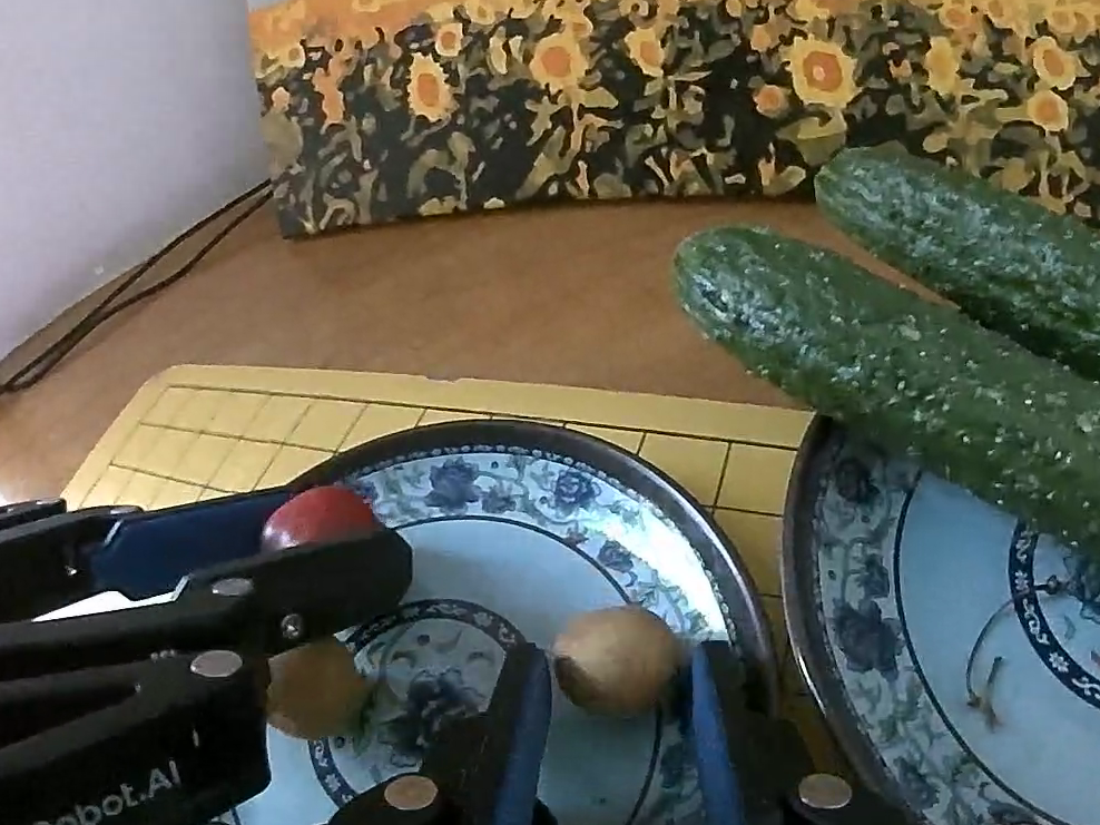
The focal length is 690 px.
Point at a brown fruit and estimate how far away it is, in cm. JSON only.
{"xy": [618, 660], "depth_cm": 11.4}
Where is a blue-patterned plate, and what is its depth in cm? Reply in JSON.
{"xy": [983, 665], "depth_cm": 12.5}
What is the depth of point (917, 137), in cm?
23.9
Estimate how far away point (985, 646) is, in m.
0.128
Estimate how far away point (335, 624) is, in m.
0.124
